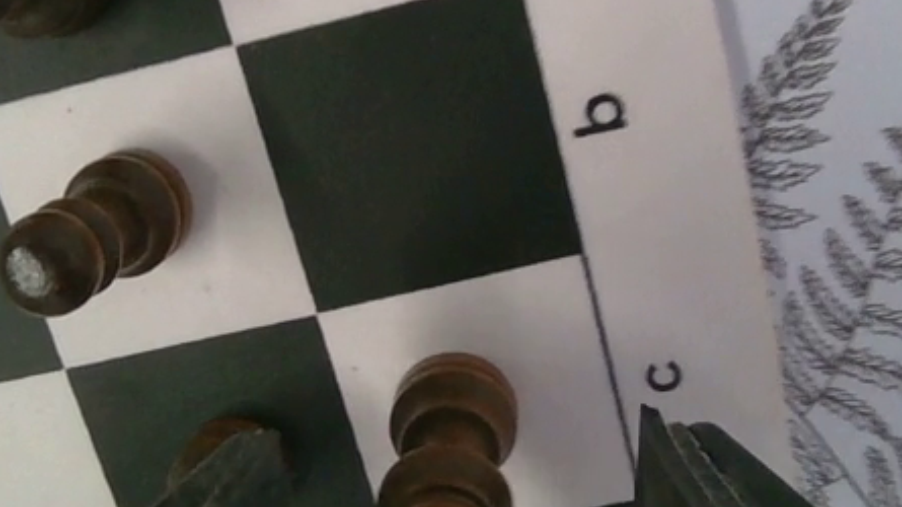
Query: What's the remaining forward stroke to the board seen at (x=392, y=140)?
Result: 3.1 centimetres.
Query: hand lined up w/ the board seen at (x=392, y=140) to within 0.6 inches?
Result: No.
